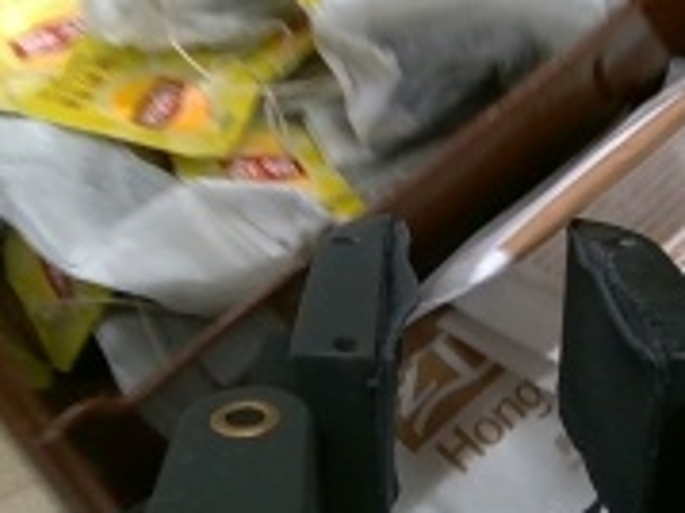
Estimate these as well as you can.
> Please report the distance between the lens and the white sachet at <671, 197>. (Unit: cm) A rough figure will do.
Around 13 cm.
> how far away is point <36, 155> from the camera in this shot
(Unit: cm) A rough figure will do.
Around 11 cm.
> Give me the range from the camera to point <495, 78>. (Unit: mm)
Around 135 mm.
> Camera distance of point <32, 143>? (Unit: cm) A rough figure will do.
Around 11 cm.
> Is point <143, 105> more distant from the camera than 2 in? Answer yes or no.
Yes.
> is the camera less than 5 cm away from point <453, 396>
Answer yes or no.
No.
